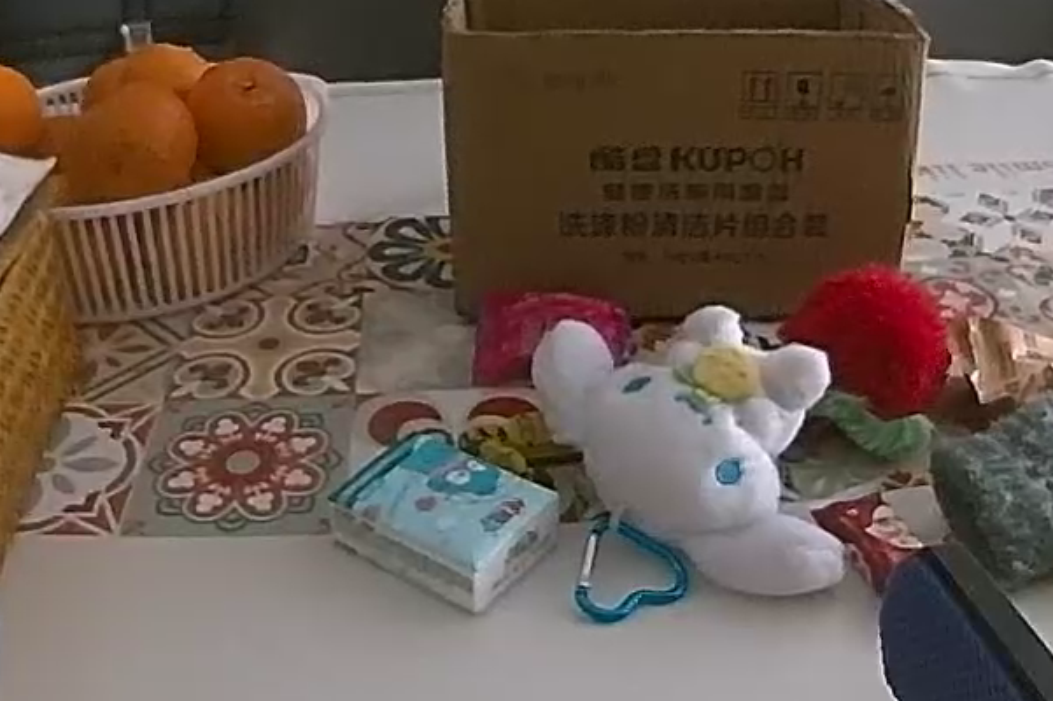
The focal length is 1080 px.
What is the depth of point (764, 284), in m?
0.526
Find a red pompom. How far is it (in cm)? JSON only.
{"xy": [871, 337], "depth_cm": 42.0}
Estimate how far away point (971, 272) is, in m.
0.574
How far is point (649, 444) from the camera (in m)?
0.381
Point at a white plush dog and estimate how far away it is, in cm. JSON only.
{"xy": [713, 460], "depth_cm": 37.0}
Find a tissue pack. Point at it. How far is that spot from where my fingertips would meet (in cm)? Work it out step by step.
Where the fingertips would meet: at (434, 528), depth: about 13.1 cm
Tissue pack: at (445, 521), depth: about 37.7 cm
Forward = object depth - fingertip depth = 37.7 - 13.1 = 24.6 cm
Right of the fingertips: about 0.4 cm
Down from the fingertips: about 6.3 cm
Total distance = sqrt(forward^2 + right^2 + down^2) = sqrt(24.6^2 + 0.4^2 + 6.3^2) = 25.4 cm
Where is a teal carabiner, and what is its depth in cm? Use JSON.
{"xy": [626, 582], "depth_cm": 37.7}
